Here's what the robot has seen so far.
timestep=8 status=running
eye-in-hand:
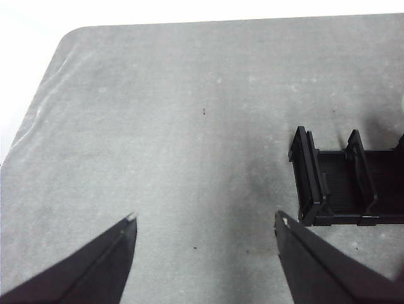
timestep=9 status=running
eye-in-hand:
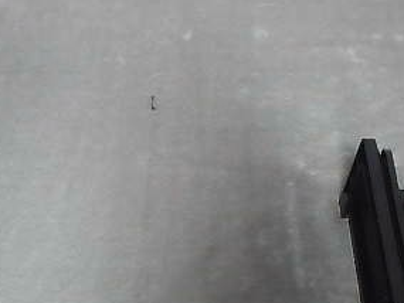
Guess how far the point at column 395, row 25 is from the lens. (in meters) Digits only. 0.598
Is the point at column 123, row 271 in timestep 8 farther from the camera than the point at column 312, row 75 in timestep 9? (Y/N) N
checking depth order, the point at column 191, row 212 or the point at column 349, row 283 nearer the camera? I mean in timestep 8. point at column 349, row 283
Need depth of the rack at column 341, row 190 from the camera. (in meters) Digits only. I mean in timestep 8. 0.430
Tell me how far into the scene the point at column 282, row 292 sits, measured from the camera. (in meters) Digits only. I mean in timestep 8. 0.364
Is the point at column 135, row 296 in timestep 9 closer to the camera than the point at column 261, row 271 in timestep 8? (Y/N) N
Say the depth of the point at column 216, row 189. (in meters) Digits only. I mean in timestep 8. 0.449
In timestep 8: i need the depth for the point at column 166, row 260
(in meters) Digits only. 0.395
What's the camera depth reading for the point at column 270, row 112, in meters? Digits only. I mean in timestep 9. 0.537
